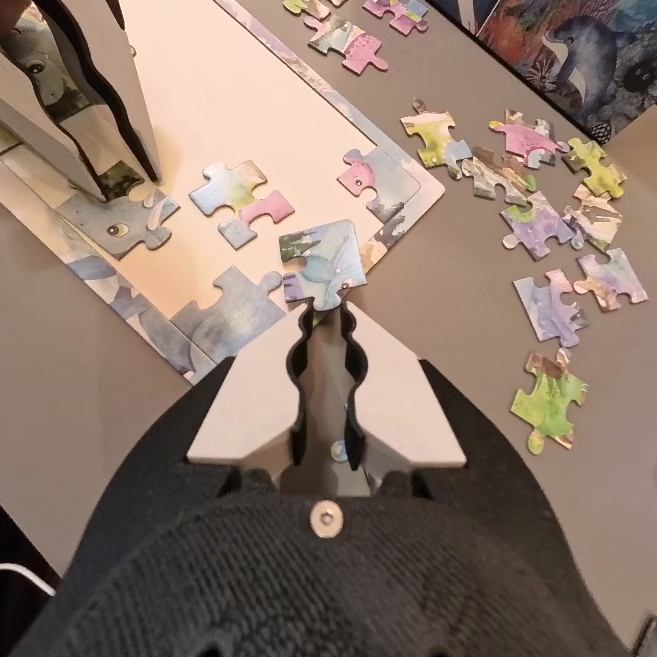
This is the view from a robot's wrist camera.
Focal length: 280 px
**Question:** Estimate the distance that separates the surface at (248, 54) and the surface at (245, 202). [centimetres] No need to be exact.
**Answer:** 13

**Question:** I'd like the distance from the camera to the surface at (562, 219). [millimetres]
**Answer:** 219

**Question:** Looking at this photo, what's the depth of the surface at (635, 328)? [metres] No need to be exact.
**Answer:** 0.21

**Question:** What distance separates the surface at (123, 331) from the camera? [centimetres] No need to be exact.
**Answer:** 15

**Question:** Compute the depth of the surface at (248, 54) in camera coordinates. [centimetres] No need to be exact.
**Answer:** 20

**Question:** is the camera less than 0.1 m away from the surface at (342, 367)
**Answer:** no

